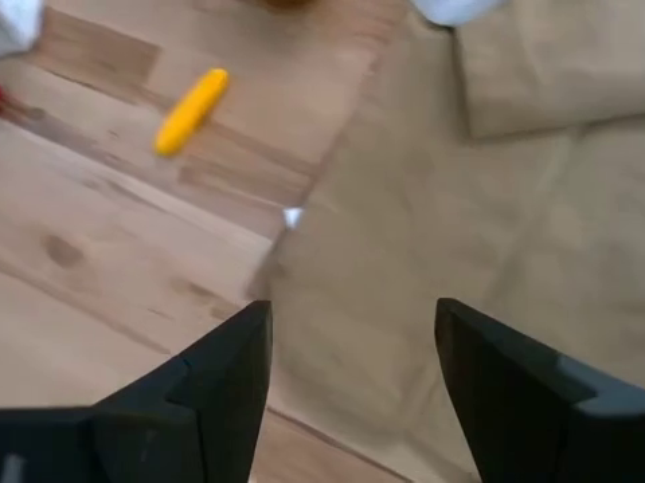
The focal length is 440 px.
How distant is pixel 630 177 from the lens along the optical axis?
9.11 inches

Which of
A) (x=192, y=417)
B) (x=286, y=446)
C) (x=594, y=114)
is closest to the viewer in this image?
(x=192, y=417)

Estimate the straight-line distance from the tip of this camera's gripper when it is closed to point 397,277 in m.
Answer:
0.144

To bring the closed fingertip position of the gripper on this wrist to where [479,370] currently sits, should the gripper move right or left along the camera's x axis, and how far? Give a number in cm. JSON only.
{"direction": "right", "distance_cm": 2.0}

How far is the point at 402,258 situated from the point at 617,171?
12.3 cm

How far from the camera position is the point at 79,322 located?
28.5 centimetres

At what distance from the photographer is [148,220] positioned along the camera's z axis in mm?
282

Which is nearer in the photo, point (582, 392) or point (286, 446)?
point (582, 392)

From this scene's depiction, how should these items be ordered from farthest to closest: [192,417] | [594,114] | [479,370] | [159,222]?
[159,222] > [594,114] > [479,370] > [192,417]

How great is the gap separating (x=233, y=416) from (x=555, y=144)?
234mm

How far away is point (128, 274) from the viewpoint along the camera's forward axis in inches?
11.08

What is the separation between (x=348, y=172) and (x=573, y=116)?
0.403 ft

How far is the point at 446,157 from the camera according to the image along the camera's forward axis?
24.5 centimetres

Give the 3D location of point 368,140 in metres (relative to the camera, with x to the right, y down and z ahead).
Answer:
(0.026, -0.058, 0.250)

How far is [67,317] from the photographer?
28.7 centimetres

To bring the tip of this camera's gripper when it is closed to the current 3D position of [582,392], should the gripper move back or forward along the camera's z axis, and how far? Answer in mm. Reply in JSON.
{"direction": "back", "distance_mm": 48}

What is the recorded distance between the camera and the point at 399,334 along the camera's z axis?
248 millimetres

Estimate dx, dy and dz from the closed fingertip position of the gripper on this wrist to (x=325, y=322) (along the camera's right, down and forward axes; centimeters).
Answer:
(-0.7, 2.9, 14.7)

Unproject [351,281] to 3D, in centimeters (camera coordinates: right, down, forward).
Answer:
(1.7, 2.3, 25.5)

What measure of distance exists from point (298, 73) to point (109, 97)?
0.133 m

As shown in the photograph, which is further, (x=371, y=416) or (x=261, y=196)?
(x=261, y=196)

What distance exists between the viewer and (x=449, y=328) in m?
0.096

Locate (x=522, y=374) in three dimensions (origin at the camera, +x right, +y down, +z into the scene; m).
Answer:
(0.032, 0.021, 0.069)

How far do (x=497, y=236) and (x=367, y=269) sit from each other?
0.073m

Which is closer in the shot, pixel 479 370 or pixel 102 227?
pixel 479 370

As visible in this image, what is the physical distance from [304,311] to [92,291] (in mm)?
144

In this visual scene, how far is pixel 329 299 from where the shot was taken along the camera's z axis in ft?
0.843
